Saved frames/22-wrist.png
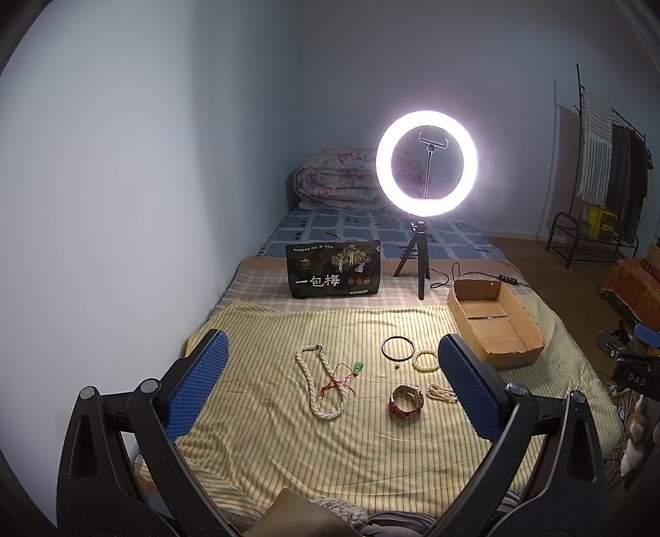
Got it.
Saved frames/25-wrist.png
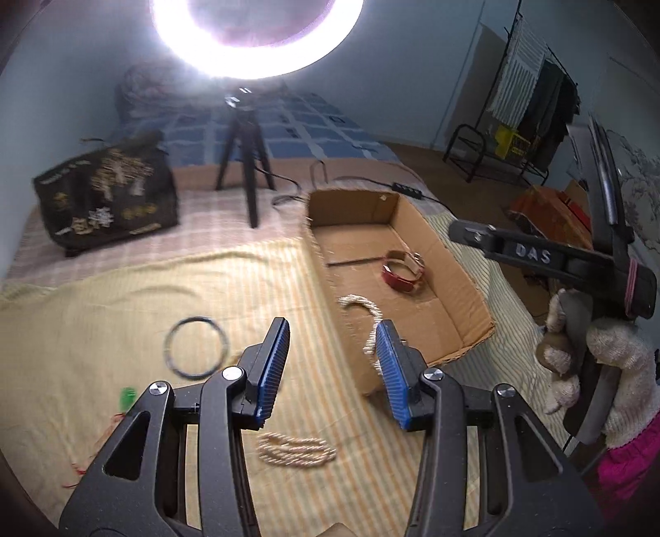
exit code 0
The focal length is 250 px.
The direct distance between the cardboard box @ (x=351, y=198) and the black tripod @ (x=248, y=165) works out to 0.16 m.
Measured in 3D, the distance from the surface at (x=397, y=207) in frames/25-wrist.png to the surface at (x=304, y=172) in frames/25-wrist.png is 0.22 m.
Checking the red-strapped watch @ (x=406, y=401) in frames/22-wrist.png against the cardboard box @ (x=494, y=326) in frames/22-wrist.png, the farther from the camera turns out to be the cardboard box.
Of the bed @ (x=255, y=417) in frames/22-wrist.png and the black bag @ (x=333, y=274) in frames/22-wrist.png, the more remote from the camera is the black bag.
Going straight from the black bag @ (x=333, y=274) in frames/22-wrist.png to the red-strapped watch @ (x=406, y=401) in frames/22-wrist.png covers 0.36 m.
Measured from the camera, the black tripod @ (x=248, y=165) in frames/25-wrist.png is 0.34 m away.
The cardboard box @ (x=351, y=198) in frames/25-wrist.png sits 0.37 m from the camera.
